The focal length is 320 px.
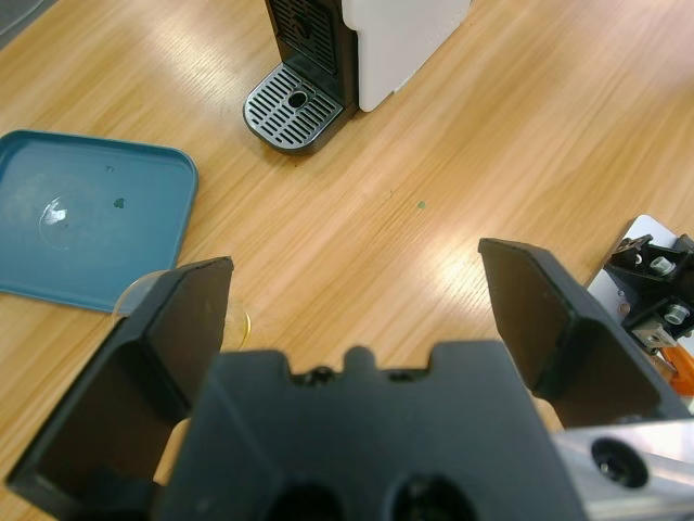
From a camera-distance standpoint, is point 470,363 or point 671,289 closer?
point 470,363

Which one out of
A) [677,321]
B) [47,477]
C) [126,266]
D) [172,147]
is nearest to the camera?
[47,477]

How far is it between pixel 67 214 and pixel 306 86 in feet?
0.897

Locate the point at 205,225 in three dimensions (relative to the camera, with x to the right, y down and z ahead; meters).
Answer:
(-0.148, -0.056, 0.321)

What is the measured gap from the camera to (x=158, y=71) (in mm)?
356

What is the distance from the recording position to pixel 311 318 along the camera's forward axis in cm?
30.2

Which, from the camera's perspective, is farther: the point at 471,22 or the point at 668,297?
the point at 471,22

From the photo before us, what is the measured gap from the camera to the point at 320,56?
0.280 metres

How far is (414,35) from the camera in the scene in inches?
11.73

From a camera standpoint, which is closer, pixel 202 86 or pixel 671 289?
pixel 671 289

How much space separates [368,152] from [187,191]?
0.189 m

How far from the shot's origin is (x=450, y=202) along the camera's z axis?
0.321 meters

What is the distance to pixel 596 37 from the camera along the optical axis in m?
0.357

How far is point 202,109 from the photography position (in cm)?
34.6

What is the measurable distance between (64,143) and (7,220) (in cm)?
9.9

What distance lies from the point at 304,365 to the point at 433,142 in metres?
0.258

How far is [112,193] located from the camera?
32.6 cm

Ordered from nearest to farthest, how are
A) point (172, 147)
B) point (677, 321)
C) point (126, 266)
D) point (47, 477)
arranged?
point (47, 477), point (677, 321), point (126, 266), point (172, 147)

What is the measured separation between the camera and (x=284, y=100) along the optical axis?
12.50 inches

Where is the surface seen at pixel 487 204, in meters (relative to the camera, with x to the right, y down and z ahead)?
(0.133, -0.077, 0.320)

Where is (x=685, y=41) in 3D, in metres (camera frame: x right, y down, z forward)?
(0.397, -0.287, 0.356)

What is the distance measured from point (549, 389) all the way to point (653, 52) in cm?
49.2

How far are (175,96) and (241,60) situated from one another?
83mm
